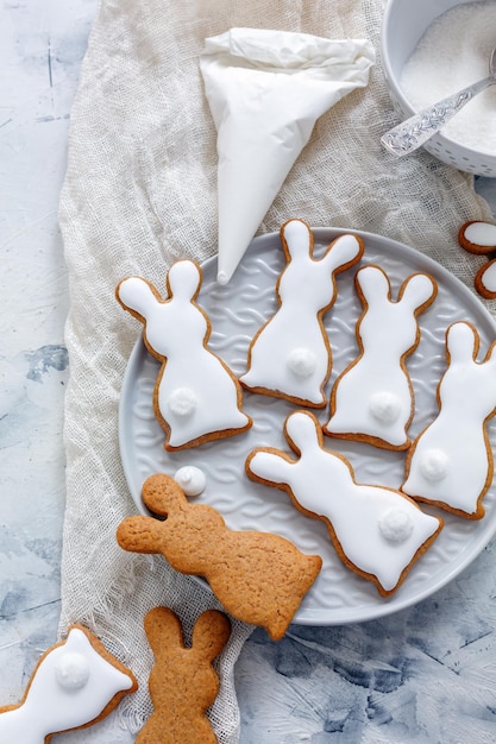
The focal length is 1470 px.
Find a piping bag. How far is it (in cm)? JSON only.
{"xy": [269, 117], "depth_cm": 80.5}
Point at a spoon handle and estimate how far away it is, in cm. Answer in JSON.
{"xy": [429, 120], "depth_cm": 76.7}
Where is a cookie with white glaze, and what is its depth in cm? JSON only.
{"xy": [346, 504], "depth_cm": 77.1}
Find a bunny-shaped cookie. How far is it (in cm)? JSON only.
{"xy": [224, 556], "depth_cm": 76.3}
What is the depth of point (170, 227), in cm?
82.0
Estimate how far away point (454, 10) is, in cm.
80.8
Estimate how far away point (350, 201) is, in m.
0.822
